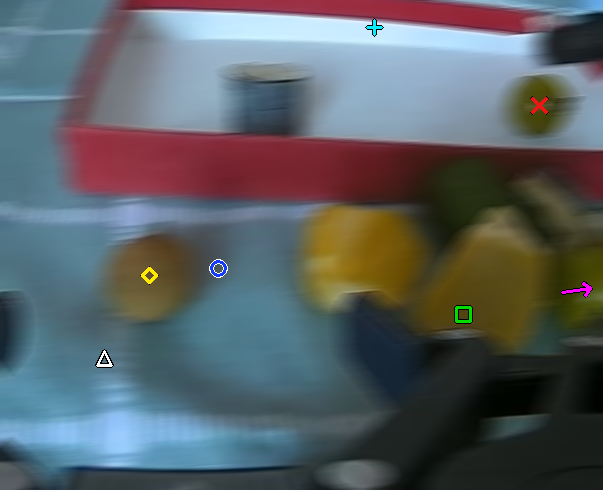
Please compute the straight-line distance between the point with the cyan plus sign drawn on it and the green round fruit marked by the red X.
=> 0.139m
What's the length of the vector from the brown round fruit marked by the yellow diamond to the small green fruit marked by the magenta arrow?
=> 0.155m
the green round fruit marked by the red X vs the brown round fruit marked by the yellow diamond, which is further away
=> The green round fruit
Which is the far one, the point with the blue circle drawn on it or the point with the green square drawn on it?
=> The point with the blue circle drawn on it
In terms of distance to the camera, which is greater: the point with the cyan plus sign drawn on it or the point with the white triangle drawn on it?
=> The point with the cyan plus sign drawn on it
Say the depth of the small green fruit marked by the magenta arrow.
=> 0.202m
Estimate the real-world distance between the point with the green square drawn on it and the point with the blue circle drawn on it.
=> 0.091m
